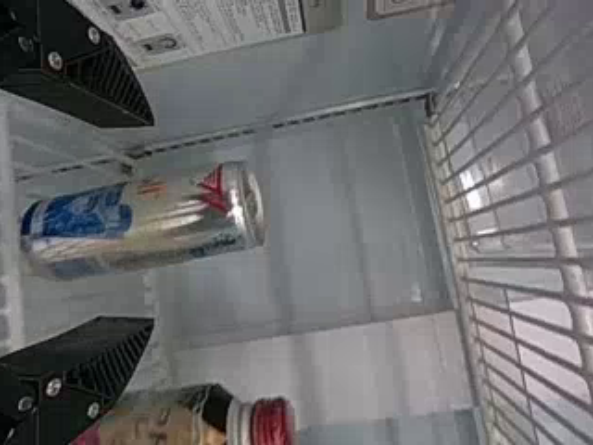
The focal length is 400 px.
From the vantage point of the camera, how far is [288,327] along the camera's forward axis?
380mm

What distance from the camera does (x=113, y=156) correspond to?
349 millimetres

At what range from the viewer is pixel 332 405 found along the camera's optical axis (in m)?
0.356

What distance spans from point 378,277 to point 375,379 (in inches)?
3.52

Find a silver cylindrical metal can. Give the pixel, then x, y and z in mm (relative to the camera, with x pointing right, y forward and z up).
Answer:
(143,221), at (-83, 218, 1)

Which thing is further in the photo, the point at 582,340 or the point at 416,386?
the point at 416,386

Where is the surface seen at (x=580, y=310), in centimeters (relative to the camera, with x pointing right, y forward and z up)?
(12.6, 17.9, -3.9)

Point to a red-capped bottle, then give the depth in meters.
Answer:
(162, 419), 0.216 meters

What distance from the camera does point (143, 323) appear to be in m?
0.167

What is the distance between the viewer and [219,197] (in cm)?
21.6

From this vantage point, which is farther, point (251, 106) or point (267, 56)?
point (251, 106)

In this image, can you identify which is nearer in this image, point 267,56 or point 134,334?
point 134,334

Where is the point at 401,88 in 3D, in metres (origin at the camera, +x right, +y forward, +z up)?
(0.086, 0.330, 0.110)

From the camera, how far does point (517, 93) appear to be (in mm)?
192

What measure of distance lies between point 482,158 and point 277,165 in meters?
0.184

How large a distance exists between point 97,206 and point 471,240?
0.256 m

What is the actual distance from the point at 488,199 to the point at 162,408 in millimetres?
250

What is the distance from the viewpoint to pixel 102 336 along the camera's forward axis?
0.486ft

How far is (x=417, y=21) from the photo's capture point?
0.236m
